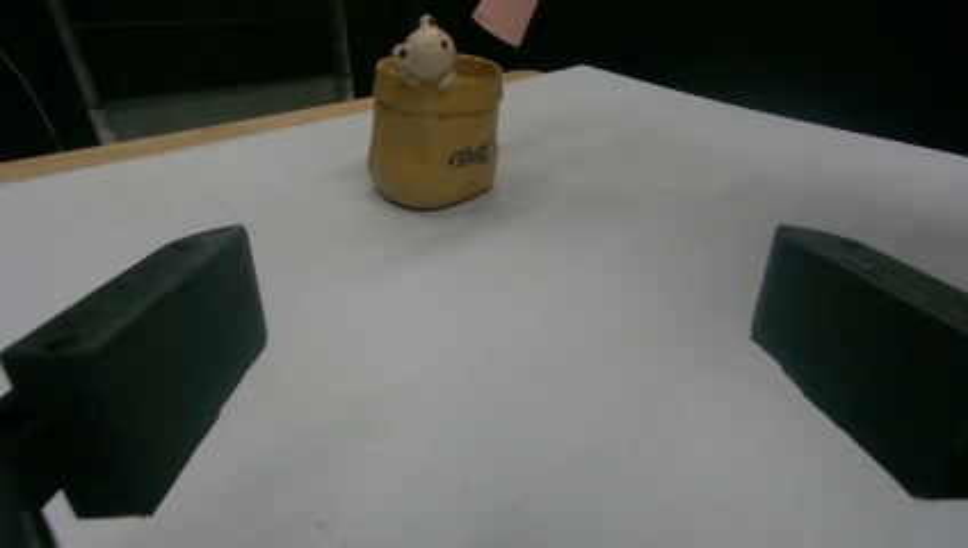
I need the actual distance from the white table cover @ column 549, row 366 to the tan sack-shaped pot @ column 434, row 138, not the on-screen one. Give it in cm. Reply in plain English.
=> My estimate is 14.7 centimeters.
For my lab report, what is the width of the tan sack-shaped pot @ column 434, row 138 in cm? Reply in plain English.
=> About 7.1 centimeters, judging by the image.
Of the white table cover @ column 549, row 366 and the tan sack-shaped pot @ column 434, row 138, which is a longer way from the camera? Reply in plain English.
=> Probably the tan sack-shaped pot.
